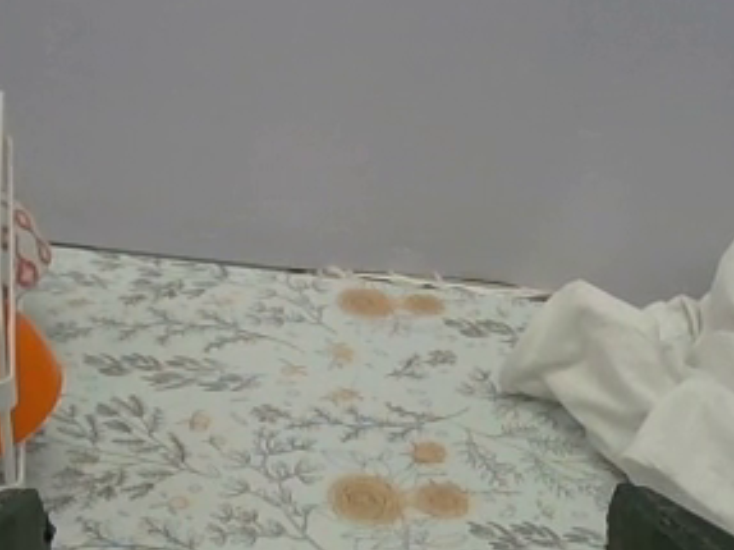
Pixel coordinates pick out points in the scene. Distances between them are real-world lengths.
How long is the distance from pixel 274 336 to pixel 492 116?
213mm

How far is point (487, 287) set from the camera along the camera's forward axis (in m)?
0.73

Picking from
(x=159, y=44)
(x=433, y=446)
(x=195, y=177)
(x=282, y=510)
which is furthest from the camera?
(x=195, y=177)

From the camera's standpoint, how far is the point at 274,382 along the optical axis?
601 millimetres

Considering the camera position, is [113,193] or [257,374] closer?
[257,374]

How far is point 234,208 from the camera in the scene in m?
0.74

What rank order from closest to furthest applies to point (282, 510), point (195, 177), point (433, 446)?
point (282, 510)
point (433, 446)
point (195, 177)

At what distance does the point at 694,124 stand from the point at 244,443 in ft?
1.25

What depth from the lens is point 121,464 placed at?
1.700 feet

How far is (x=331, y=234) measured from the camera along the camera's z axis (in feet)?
2.46

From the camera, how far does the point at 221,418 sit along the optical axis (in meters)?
0.56

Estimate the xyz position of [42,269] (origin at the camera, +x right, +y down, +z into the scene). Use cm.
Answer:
(-18.0, -0.2, 55.4)

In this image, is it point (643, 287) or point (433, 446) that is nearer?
point (433, 446)

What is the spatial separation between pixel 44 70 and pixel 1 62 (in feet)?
0.10

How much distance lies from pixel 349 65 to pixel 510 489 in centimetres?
31.0

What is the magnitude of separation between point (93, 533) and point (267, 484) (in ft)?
0.31

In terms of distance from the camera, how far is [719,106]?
27.27 inches

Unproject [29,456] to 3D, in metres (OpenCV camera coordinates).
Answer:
(-0.177, 0.095, 0.513)

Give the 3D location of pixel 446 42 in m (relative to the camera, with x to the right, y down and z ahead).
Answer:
(0.051, -0.151, 0.679)

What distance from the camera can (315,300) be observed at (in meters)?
0.69

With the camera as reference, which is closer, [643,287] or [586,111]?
[586,111]

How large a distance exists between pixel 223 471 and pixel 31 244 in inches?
6.42

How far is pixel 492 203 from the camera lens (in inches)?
28.88
